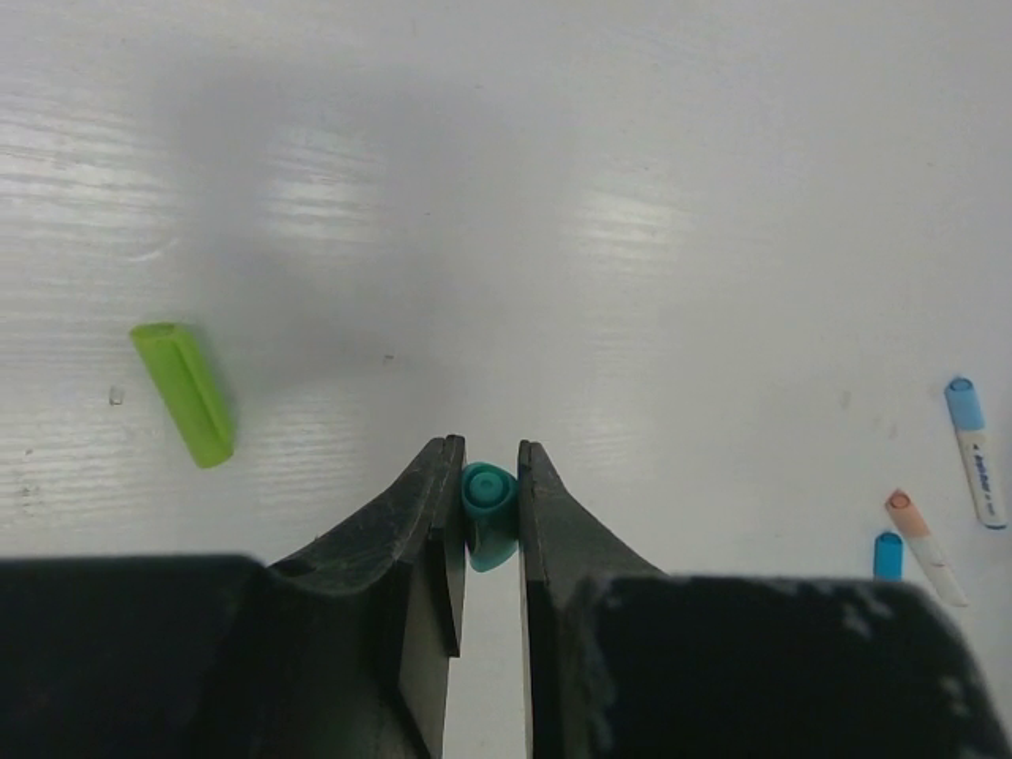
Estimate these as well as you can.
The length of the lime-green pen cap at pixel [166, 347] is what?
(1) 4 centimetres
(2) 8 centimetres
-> 1
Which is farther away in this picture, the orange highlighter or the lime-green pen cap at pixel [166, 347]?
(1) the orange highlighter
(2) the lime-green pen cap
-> 1
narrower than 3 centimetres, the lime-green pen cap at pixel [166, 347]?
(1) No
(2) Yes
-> 2
